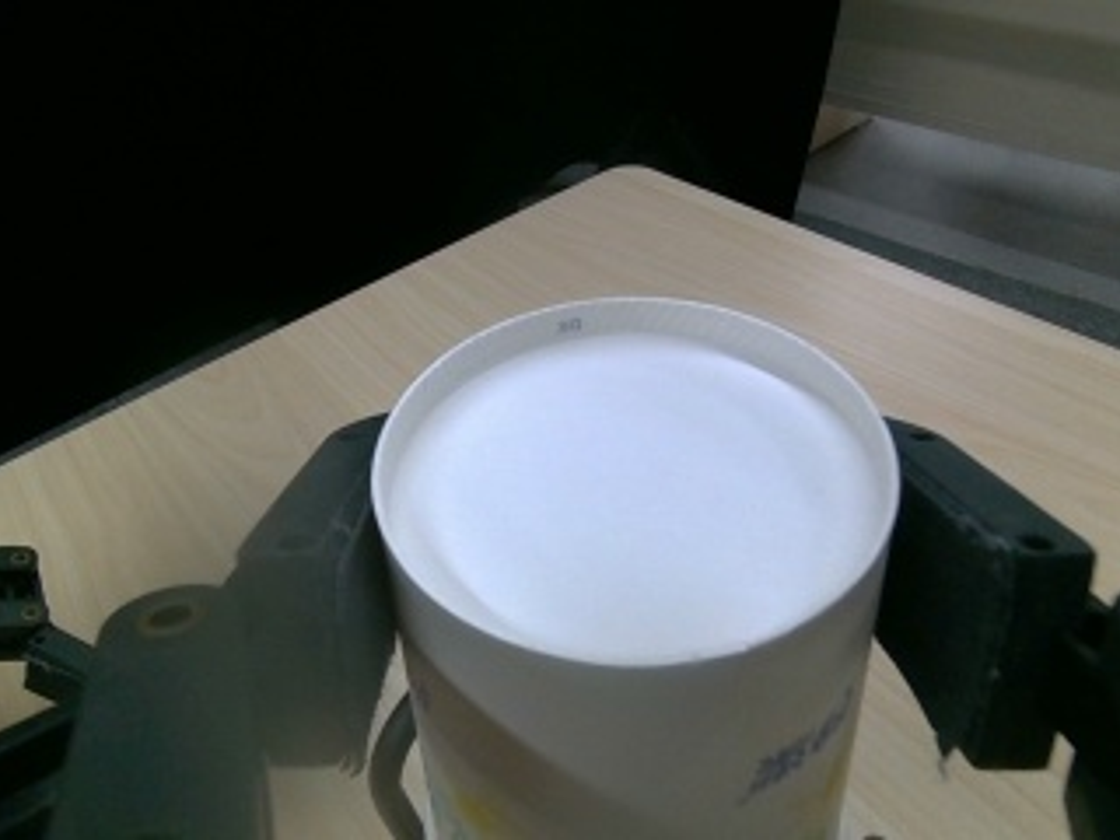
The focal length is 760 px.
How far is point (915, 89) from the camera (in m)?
1.558
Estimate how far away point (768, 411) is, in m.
0.088
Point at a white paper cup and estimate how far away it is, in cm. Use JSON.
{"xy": [638, 474], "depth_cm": 8.3}
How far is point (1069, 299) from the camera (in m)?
1.559
